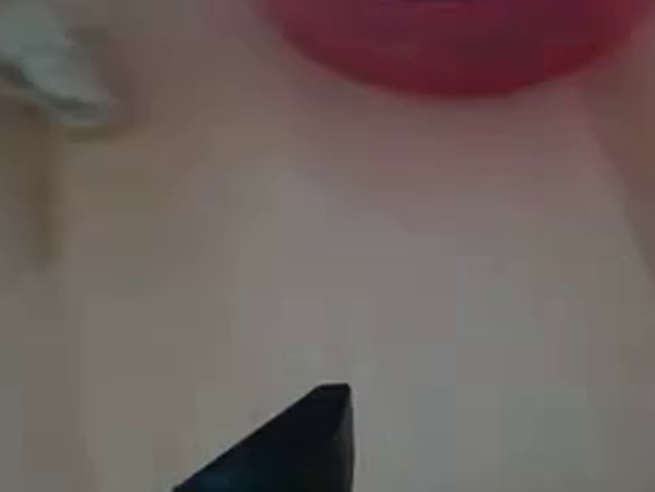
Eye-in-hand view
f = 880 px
**Question:** how far away is the point at x=31, y=9 from the camera in this shot
[inches] Format: JSON
**Answer:** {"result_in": 7.6}

**Question:** Not the pixel distance, the real one: how far is the point at x=273, y=139 from the point at x=112, y=406? [inches] Format: JSON
**Answer:** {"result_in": 2.5}

**Question:** Please tell me the depth of the point at x=284, y=392 as seen from the camera. [inches] Format: JSON
**Answer:** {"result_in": 6.7}

**Question:** What's the z-distance of the point at x=305, y=487 from the camera? [inches] Format: JSON
**Answer:** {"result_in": 3.2}

**Question:** Q: distance between the point at x=284, y=392 and the point at x=240, y=120? [inches] Format: JSON
**Answer:** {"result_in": 2.4}

